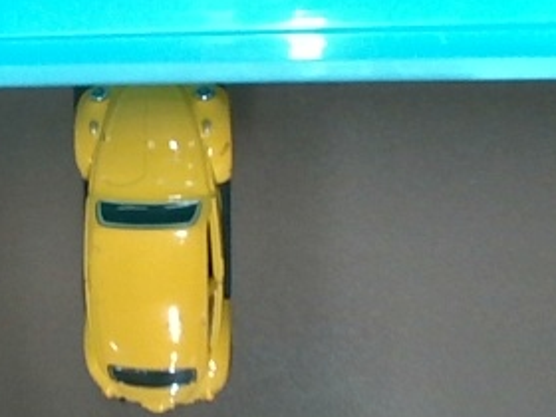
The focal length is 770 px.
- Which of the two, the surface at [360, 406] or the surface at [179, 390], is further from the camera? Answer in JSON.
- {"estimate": "surface at [360, 406]"}
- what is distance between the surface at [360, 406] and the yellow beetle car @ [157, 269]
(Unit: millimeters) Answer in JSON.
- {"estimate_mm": 92}
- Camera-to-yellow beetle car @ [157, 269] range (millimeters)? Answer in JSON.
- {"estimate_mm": 220}
